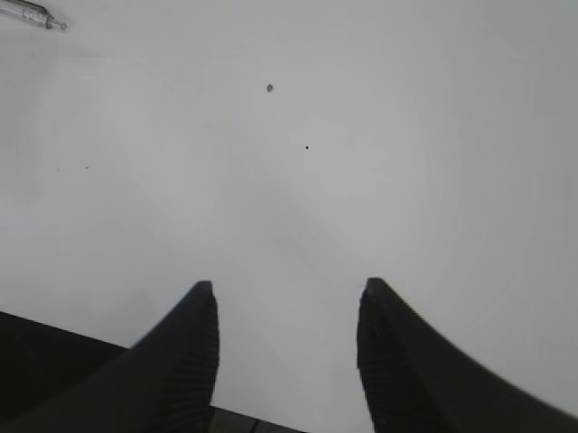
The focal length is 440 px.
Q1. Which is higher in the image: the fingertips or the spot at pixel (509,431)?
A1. the fingertips

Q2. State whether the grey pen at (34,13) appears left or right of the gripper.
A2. left

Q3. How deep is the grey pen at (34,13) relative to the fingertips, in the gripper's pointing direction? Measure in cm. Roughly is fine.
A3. 28

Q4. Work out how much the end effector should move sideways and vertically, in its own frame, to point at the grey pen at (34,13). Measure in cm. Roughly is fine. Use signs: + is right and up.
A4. -19, 6

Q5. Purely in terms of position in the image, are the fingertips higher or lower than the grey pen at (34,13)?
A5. lower

